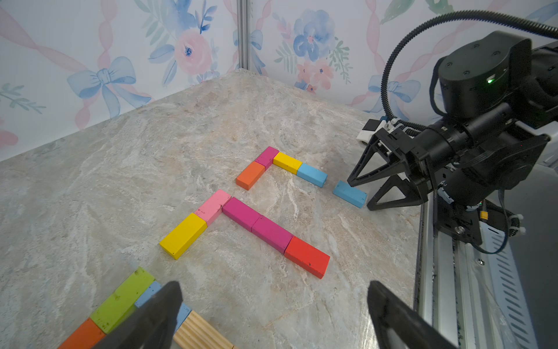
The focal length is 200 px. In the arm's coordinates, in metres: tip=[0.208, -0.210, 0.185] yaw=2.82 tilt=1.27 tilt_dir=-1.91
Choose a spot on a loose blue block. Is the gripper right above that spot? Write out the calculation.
Loose blue block: at (347, 192)
Spot straight below the gripper: (264, 347)
Offset right in the picture ~ 0.149 m
Offset up in the picture ~ 0.214 m
Picture right, in the arm's axes = (cos(yaw), sin(yaw)) = (cos(2.82), sin(2.82)) = (-0.949, 0.316)
Picture up, in the arm's axes = (-sin(yaw), cos(yaw)) = (-0.316, -0.949)
Move = offset right * picture right + offset up * picture up = 0.149 * (-0.949, 0.316) + 0.214 * (-0.316, -0.949) = (-0.209, -0.156) m
Goal = tip + move = (0.208, -0.210) + (-0.209, -0.156) = (-0.001, -0.366) m
Length of the move = sqrt((-0.209)**2 + (-0.156)**2) = 0.261 m
Lined up (within 0.02 m)? 0.261 >= 0.02, so no
